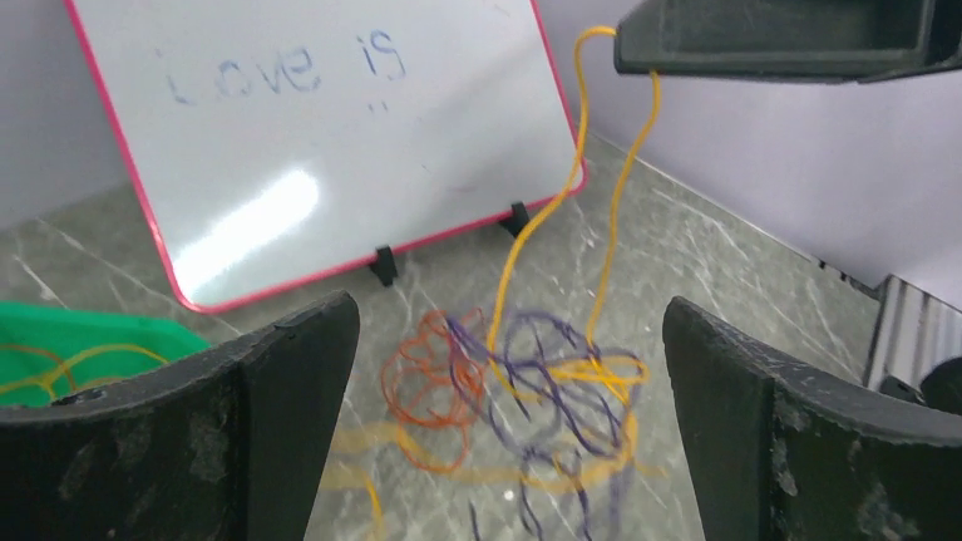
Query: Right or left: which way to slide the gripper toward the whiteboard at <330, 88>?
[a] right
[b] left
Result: [b]
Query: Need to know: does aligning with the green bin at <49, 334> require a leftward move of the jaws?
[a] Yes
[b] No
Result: [a]
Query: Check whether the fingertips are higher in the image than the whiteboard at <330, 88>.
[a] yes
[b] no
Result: [b]
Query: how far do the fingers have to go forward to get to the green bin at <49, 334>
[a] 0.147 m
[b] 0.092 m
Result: [b]
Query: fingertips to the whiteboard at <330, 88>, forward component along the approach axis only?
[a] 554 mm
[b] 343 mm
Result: [b]
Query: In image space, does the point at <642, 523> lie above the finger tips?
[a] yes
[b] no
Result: [b]
